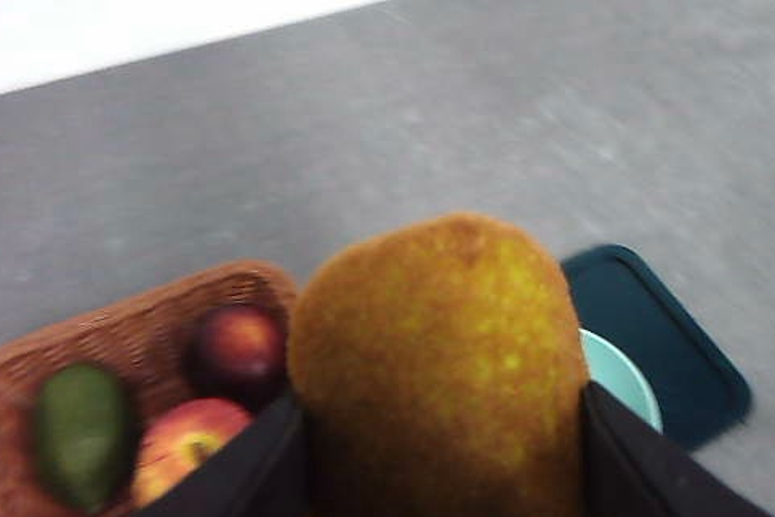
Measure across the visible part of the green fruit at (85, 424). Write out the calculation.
True span ≈ 7.5 cm
Opposite edges: (67, 506), (98, 367)
Span in pixels = √((98 − 67)² + (506 − 367)²) = 142 px
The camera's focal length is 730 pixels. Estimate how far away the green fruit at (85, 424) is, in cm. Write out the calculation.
Depth = focal length × true span / span in pixels = 730 × 7.5 / 142 = 38.6 cm
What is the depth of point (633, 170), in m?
0.644
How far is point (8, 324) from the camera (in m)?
0.498
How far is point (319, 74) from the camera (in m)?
0.683
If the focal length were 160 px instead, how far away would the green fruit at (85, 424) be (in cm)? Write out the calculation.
Depth = focal length × true span / span in pixels = 160 × 7.5 / 142 = 8.5 cm
